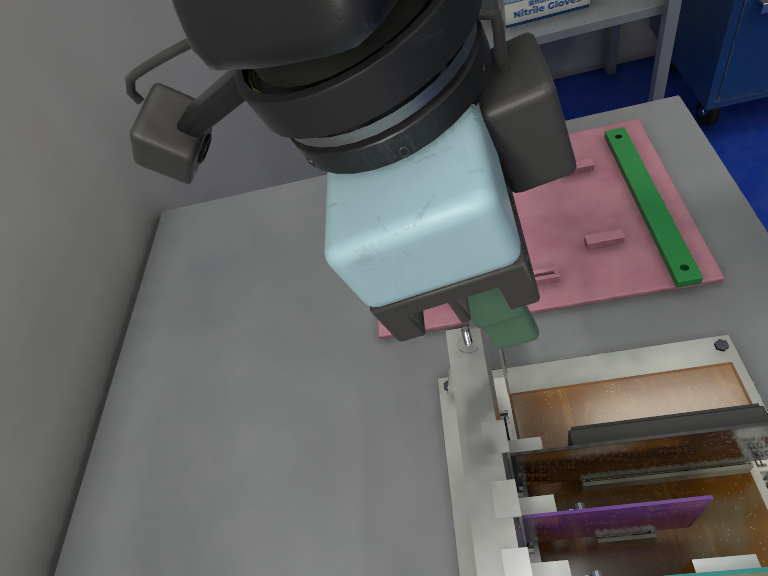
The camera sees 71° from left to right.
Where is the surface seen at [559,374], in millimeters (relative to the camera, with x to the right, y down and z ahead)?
(128, 63, 394)

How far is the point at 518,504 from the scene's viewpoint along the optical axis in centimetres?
26.8

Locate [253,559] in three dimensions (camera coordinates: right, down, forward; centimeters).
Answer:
(-9.1, 18.8, 37.4)

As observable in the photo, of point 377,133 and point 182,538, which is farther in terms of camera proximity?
point 182,538

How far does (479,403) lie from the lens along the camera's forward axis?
1.003 feet

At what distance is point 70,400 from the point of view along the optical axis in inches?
18.06

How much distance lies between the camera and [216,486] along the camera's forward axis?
1.354 feet

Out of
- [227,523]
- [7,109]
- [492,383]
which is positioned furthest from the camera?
[7,109]

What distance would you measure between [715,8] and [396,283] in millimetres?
1585

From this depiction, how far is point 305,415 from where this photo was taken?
1.410 feet

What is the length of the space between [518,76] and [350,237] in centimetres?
6.9

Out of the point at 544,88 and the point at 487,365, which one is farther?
the point at 487,365

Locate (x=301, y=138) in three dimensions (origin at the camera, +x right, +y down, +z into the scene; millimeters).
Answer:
(-21, -39, 139)

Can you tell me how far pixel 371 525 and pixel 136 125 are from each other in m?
0.296

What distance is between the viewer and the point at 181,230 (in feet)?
1.990

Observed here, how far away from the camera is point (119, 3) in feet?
2.104

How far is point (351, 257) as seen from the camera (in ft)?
0.453

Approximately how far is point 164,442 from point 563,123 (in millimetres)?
413

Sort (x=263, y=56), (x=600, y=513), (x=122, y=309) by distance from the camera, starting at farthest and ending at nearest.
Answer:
(x=122, y=309), (x=600, y=513), (x=263, y=56)

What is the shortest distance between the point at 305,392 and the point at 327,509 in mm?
97

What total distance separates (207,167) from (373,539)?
1.985 feet

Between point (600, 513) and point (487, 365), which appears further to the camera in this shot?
point (487, 365)

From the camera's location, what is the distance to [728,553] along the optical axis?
0.301 m
